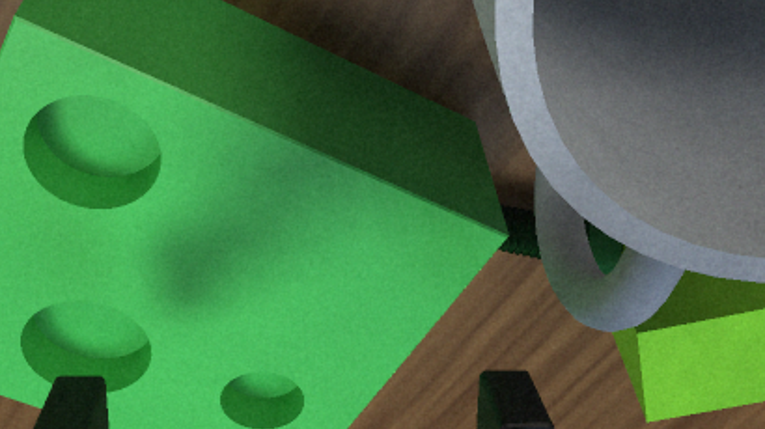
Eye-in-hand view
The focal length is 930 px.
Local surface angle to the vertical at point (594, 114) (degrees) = 1
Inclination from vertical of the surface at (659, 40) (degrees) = 6
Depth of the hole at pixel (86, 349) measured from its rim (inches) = 0.4
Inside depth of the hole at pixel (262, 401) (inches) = 0.4
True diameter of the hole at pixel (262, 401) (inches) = 0.8
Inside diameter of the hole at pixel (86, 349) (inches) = 1.2
